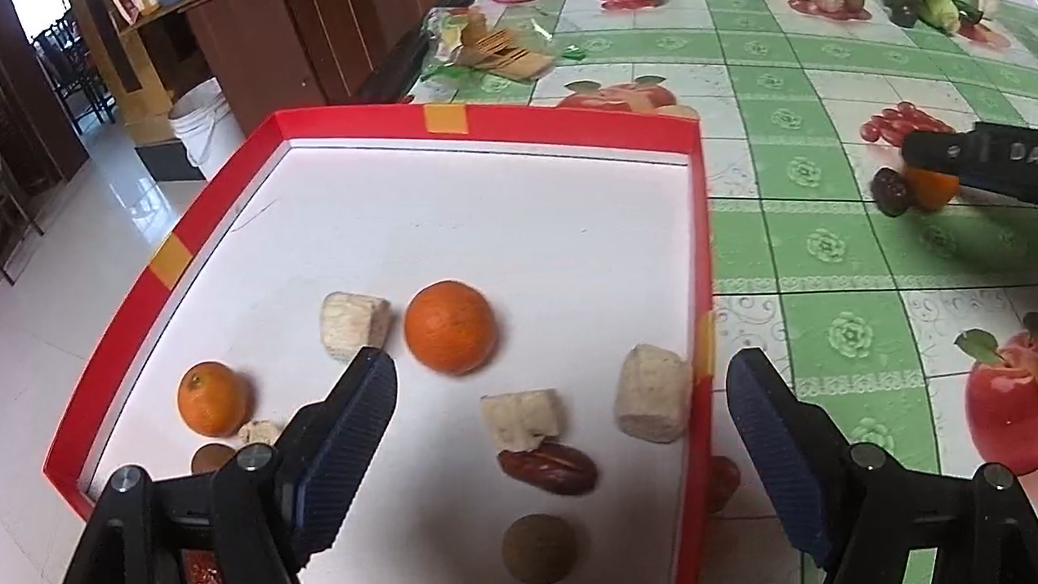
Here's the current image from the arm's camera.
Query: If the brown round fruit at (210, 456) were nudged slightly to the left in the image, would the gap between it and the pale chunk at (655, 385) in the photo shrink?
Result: no
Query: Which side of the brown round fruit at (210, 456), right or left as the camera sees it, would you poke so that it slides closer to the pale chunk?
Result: left
